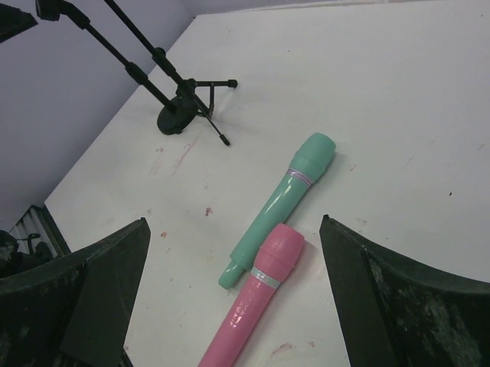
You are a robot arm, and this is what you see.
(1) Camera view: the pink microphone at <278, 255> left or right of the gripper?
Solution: Right
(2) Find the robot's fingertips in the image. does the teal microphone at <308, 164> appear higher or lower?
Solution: Higher
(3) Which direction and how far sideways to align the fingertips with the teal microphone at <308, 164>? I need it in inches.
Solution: 3.4 inches to the right
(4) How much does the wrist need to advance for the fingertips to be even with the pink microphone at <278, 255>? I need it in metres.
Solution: Roughly 0.076 metres
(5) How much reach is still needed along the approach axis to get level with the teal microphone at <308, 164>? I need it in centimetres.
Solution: Roughly 18.4 centimetres
